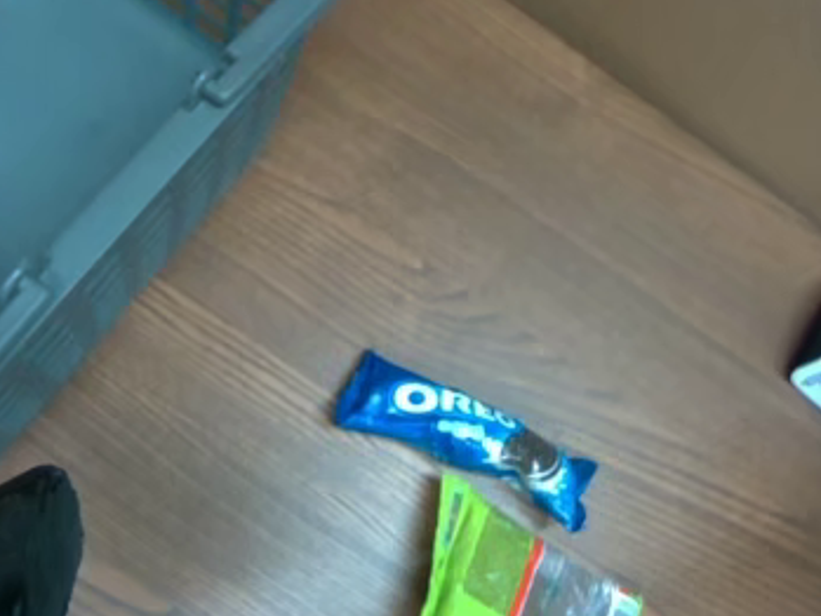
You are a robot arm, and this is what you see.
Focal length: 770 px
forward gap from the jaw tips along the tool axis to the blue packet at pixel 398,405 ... 13.6 in
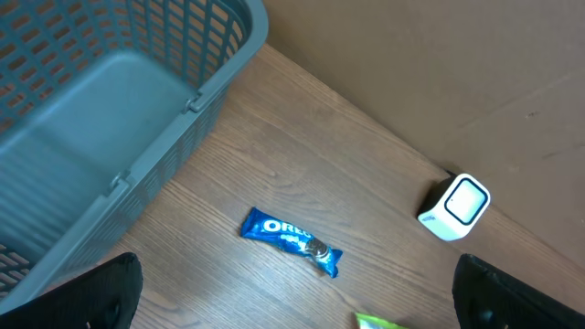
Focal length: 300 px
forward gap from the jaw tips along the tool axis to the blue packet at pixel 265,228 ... 13.5 in
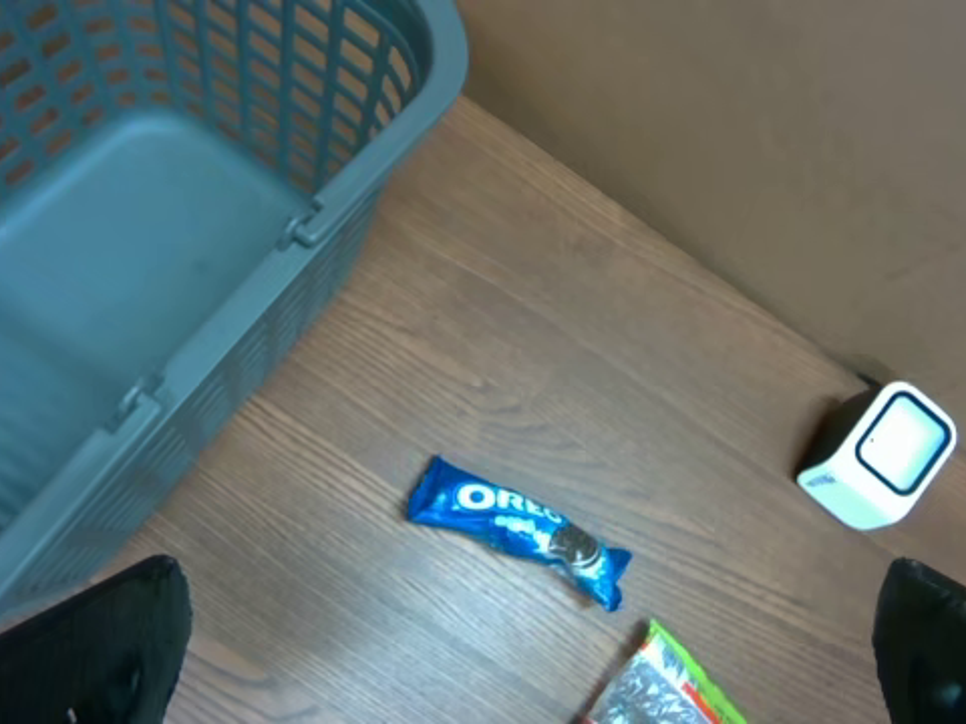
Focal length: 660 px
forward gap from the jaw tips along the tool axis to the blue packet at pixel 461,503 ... 13.6 in
